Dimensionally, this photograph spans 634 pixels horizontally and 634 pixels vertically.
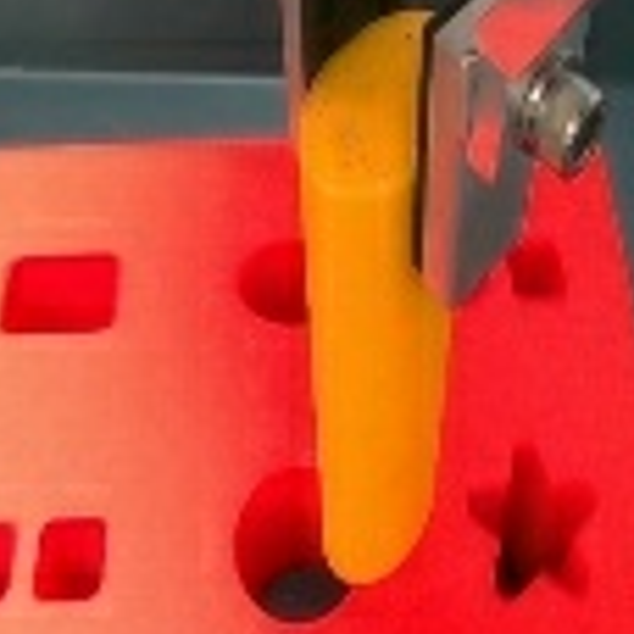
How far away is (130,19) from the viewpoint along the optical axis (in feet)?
1.26

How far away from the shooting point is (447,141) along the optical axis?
0.12 metres

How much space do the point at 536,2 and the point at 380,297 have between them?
51 millimetres

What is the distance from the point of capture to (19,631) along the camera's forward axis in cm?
22.8

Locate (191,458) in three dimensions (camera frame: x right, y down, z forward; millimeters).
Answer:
(-36, 31, 251)

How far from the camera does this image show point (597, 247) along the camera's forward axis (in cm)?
28.5

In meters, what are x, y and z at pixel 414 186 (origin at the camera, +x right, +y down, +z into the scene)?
(0.015, -0.015, 0.133)

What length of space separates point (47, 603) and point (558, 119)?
0.18 meters

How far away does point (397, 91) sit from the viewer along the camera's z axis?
0.14m

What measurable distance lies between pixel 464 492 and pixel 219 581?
0.232ft

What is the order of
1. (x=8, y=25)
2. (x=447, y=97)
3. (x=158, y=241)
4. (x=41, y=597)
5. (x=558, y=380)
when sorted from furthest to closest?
(x=8, y=25), (x=158, y=241), (x=558, y=380), (x=41, y=597), (x=447, y=97)

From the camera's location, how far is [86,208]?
29.5cm

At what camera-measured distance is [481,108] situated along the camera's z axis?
4.46 inches

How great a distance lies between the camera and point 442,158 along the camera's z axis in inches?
4.81

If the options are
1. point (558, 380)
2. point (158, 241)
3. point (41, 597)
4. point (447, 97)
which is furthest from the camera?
point (158, 241)

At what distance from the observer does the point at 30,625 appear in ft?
0.75

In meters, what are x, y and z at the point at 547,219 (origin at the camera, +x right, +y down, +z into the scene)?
(0.078, -0.025, 0.291)

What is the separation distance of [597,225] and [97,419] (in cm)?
16.9

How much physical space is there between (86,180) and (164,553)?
11.1cm

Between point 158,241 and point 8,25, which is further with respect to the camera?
point 8,25

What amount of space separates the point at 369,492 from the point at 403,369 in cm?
3.2

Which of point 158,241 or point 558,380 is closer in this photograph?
point 558,380
